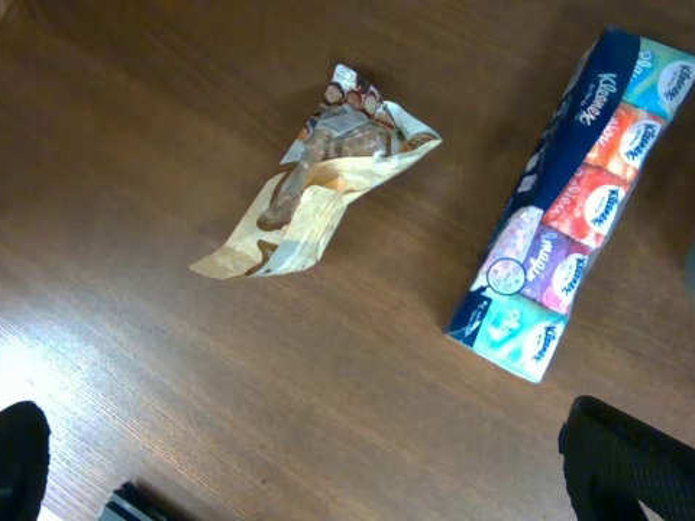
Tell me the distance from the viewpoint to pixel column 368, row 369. It's about 40.1 centimeters away.
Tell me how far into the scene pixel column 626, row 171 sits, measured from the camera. That's 34.8 centimeters.
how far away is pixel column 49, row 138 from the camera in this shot It's 44.1 centimeters away.
